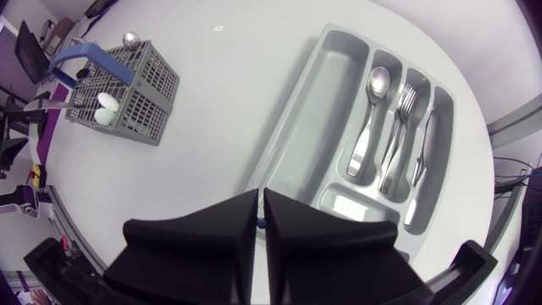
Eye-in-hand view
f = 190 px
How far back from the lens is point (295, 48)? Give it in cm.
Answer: 33.0
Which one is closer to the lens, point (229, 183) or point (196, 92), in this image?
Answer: point (229, 183)
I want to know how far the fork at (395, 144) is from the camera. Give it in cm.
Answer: 26.0
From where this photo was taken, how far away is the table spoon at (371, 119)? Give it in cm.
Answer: 27.7
